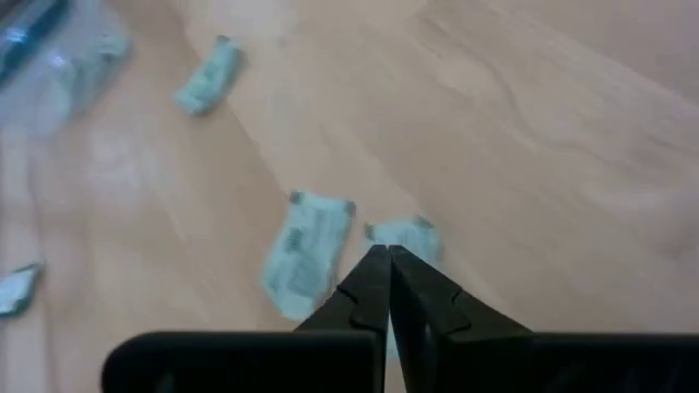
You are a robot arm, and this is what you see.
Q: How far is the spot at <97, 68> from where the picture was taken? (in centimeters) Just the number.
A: 32
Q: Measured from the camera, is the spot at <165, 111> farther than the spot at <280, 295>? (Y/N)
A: Y.
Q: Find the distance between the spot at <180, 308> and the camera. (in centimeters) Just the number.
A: 19
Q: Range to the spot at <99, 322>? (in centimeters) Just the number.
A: 22
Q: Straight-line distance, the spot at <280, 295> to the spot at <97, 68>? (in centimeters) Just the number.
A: 30
